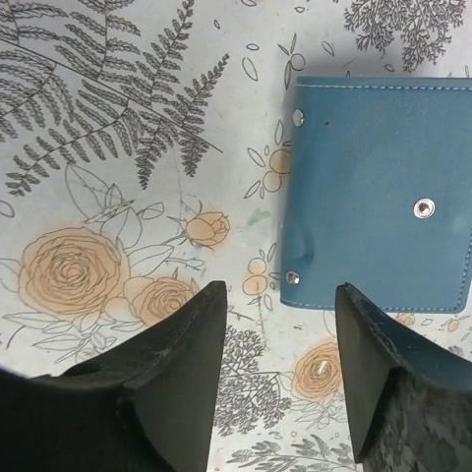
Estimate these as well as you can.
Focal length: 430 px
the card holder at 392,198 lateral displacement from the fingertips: 4.7cm to the right
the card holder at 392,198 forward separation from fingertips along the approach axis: 4.9cm
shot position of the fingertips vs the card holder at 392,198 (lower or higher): lower
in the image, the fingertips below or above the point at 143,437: above
